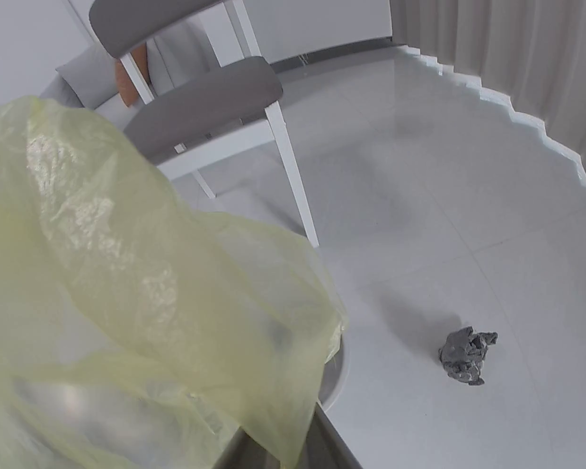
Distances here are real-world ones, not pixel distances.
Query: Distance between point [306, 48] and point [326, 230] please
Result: 161.1 centimeters
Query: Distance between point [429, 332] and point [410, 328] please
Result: 4.4 centimeters
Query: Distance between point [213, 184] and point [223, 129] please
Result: 64.0 centimeters
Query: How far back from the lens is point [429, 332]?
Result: 48.1 centimeters
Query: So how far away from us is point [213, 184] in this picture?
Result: 101.2 centimeters
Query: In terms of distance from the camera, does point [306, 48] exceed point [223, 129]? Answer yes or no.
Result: yes
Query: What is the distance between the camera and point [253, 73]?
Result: 44.8 centimeters
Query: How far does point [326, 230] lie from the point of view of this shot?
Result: 71.9 centimeters
